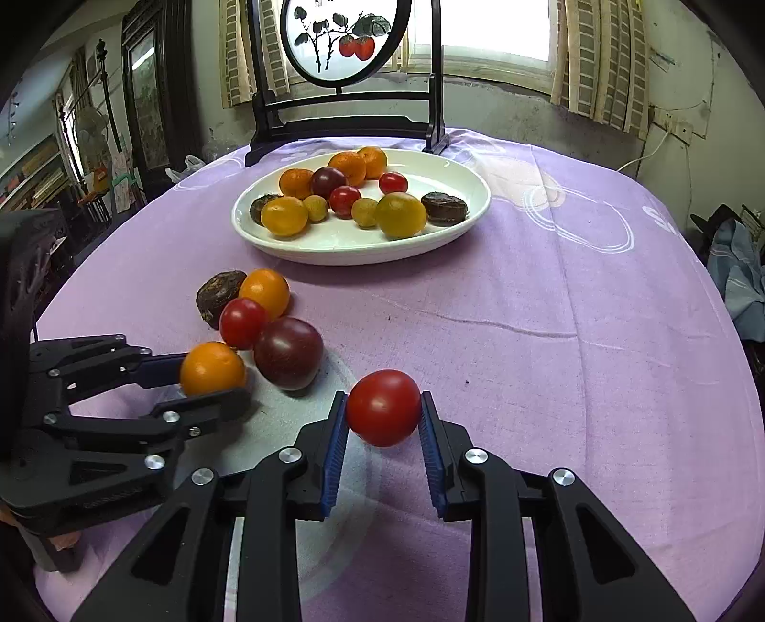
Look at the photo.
Question: What gripper opening do I need for the red tomato located at [383, 406]? In centimeters, please. Answer in JSON.
Answer: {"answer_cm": 2.8}

Question: What distance separates the cherry tomato located at [344, 197] from the dark brown fruit located at [221, 288]? In centimeters, please. Answer in JSON.
Answer: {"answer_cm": 13.6}

Question: What depth would a depth sensor at the camera report for the cherry tomato located at [344, 197]? In centimeters, please. Answer in JSON.
Answer: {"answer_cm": 25.1}

